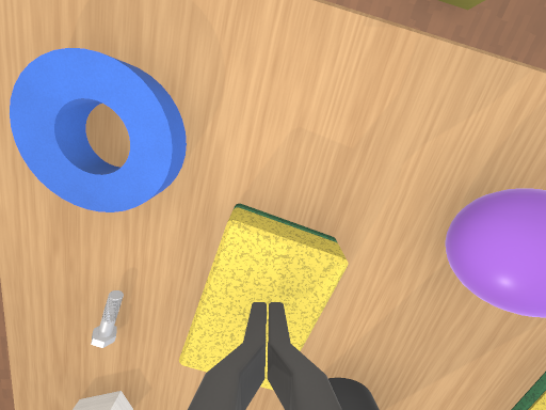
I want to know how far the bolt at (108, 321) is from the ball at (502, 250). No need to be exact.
20 cm

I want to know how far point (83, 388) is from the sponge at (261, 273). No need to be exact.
18 cm

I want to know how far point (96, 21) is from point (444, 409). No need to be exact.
33 cm

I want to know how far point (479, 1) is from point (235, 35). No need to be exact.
89 cm

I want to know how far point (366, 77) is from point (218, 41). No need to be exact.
7 cm

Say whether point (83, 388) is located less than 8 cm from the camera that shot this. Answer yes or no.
No

